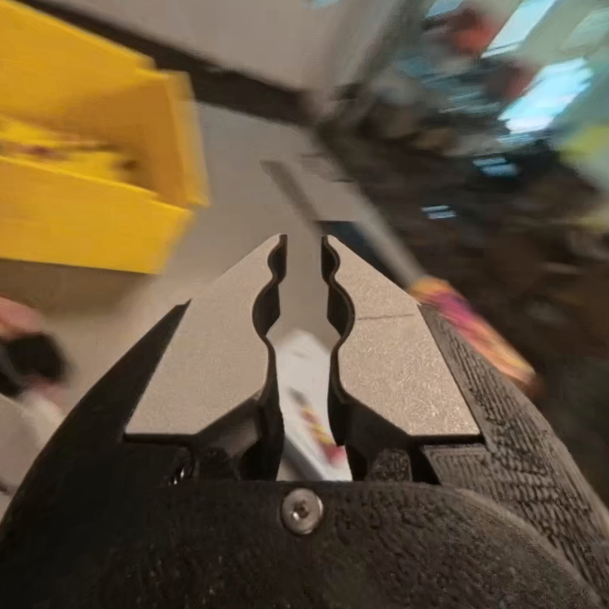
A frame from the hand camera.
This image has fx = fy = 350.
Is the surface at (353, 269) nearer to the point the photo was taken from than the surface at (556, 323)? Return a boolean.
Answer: True
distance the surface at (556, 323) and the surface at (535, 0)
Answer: Best guess: 3.64 m.
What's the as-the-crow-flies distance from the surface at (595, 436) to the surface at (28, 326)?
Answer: Somewhere around 2.71 m.
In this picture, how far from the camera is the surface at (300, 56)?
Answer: Somewhere near 2.90 m.
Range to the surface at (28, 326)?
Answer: That's 0.16 m.
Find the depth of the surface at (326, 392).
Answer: Roughly 0.32 m from the viewpoint.
